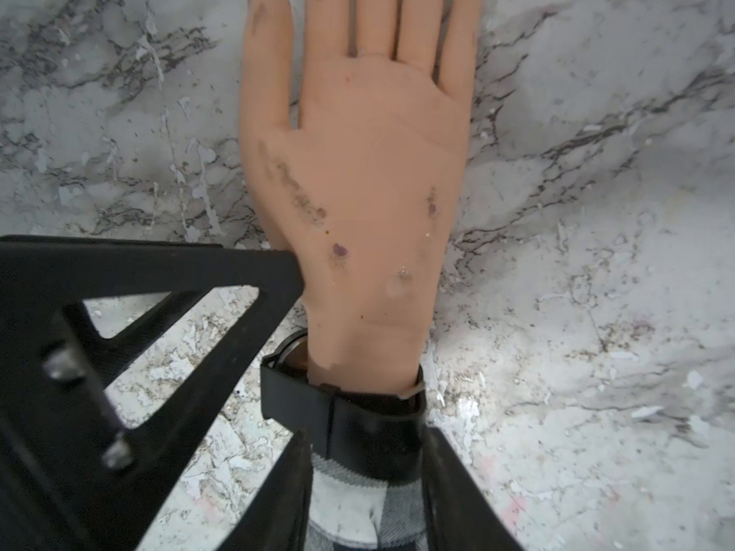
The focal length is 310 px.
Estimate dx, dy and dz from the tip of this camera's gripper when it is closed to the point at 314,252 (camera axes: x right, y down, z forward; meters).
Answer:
(-0.016, -0.057, 0.008)

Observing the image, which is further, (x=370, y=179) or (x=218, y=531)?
(x=218, y=531)

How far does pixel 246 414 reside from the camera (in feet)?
0.567

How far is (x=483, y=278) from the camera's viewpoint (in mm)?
143

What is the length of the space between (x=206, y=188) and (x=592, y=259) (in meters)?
0.186

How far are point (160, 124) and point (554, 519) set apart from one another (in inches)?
10.66

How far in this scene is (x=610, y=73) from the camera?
12.5cm

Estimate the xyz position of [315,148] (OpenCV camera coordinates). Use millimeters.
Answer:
(-17, -40, 102)

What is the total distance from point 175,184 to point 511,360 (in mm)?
189

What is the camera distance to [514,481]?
0.152 metres

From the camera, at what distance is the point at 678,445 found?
138 millimetres

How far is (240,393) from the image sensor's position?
0.171m

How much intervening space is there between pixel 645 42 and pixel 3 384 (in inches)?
8.29

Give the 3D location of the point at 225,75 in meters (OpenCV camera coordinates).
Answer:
(-0.070, -0.092, 0.150)

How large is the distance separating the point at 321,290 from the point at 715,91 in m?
0.164

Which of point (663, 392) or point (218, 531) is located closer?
point (663, 392)

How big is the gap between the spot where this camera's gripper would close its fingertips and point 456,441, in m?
0.080

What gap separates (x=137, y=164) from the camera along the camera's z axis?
16.4 cm

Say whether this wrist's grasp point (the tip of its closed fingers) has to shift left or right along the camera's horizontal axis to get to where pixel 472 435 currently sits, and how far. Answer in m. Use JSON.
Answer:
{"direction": "right", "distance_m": 0.054}

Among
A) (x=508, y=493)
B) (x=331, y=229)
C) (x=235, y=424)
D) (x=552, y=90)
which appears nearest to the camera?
(x=331, y=229)

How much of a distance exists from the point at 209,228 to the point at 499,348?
156 millimetres

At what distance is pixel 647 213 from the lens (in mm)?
129

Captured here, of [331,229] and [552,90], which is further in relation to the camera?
[552,90]

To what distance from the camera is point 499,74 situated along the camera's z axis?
0.430 feet

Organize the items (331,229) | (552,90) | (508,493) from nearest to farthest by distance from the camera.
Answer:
1. (331,229)
2. (552,90)
3. (508,493)

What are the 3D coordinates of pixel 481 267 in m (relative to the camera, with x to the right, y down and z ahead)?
(0.052, -0.003, 0.142)

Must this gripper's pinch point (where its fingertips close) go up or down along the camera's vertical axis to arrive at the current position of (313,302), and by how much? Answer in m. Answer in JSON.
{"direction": "up", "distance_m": 0.041}
